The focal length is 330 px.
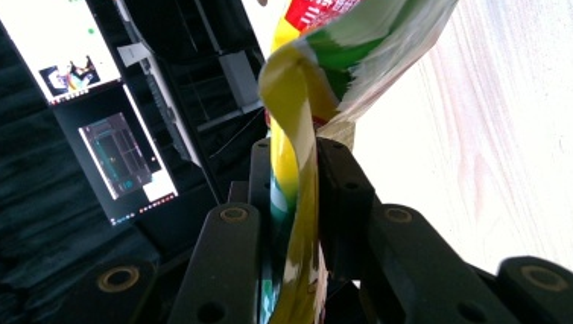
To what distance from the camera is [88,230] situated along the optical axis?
198.2 centimetres

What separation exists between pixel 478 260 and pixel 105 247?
86.42 inches

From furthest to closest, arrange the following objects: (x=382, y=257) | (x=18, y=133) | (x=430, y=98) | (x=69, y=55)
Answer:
(x=18, y=133) > (x=69, y=55) > (x=430, y=98) > (x=382, y=257)

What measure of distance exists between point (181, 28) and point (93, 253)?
1.577 m

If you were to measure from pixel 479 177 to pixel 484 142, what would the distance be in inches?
1.35

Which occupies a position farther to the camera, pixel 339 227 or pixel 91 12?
pixel 91 12

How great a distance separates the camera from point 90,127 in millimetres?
1550

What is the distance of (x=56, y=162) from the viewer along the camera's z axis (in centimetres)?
188.9

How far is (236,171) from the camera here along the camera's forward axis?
1.968 metres

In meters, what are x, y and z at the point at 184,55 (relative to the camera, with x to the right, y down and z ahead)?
(-0.367, -0.383, 1.180)

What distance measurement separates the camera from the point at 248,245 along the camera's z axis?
66mm

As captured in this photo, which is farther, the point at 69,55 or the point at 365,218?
the point at 69,55

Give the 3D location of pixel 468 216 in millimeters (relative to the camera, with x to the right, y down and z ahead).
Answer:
(169, 51, 310)

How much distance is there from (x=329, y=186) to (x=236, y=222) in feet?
0.084

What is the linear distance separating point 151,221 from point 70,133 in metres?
0.604

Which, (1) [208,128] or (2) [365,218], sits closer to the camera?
(2) [365,218]

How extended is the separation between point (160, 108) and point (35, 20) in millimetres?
625

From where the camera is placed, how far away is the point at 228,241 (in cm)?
6.7

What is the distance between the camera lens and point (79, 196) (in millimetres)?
1945

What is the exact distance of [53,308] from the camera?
197.3 centimetres

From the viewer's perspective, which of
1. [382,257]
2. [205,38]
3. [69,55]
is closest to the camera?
[382,257]

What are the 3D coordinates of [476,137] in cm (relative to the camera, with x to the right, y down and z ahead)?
(15.1, -1.9, 26.6)

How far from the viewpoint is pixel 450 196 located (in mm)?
319
